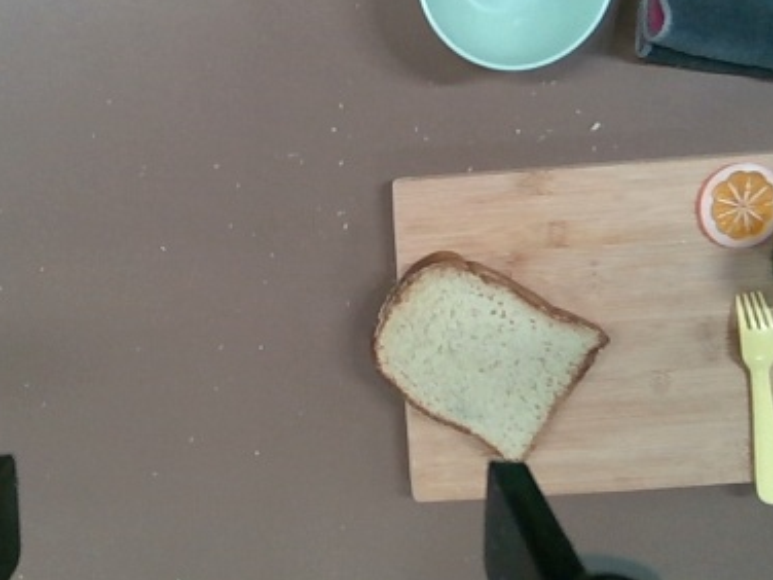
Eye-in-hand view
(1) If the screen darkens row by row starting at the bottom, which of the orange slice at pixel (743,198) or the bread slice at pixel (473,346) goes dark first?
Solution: the bread slice
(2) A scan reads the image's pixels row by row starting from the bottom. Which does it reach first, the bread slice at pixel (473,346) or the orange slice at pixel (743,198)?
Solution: the bread slice
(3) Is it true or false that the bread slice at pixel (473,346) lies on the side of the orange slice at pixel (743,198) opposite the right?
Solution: true
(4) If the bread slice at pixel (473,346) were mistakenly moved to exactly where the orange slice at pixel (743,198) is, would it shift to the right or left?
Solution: right
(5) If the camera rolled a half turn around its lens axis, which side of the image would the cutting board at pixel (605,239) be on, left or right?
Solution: left
